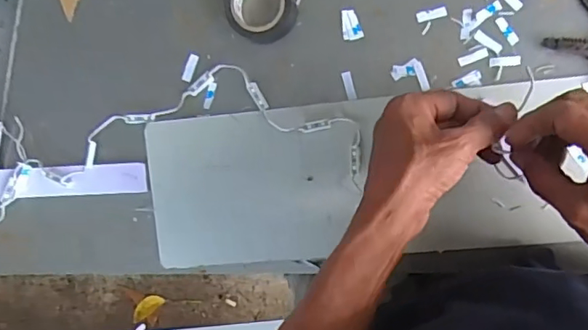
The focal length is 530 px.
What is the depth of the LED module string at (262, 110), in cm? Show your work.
Opposite edges: (92, 130), (362, 153)
Real size ≈ 24.8 cm
Size in the image = √((362 - 92)² + (153 - 130)²) = 271 px
Depth = focal length · real size / size in the image = 530 · 24.8 / 271 = 48.5 cm
